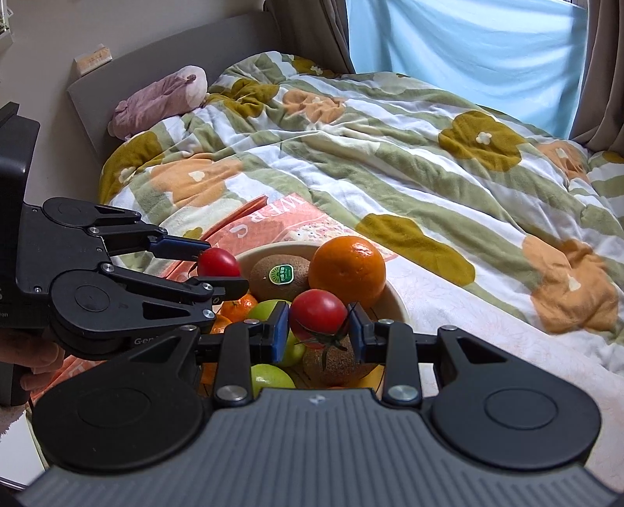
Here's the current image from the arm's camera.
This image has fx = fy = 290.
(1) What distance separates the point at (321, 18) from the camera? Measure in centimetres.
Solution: 109.0
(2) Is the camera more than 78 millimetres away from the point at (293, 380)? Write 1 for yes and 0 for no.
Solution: 1
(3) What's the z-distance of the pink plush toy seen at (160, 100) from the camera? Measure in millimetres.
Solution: 832
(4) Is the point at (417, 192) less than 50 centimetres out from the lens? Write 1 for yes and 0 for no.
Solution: 0
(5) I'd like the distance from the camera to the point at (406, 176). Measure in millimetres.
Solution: 670
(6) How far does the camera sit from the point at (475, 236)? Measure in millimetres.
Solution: 507
